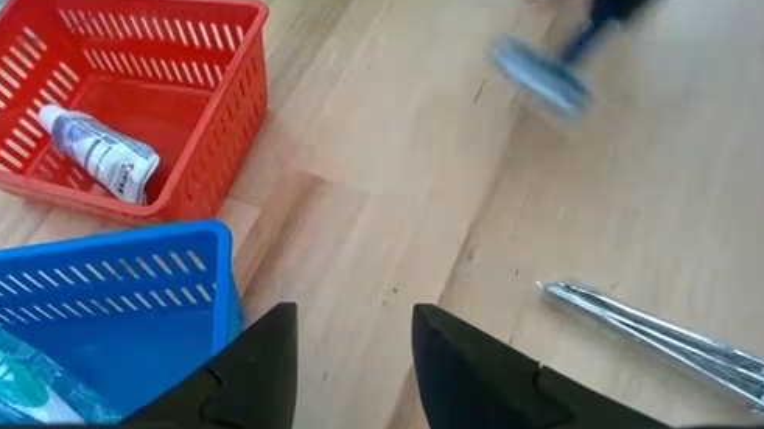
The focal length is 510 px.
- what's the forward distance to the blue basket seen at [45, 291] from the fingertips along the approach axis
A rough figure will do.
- Estimated 9 centimetres.
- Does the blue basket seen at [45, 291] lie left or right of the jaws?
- Hmm, left.
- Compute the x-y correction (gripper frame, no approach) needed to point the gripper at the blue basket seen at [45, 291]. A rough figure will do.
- Move 12 centimetres left and 3 centimetres down.
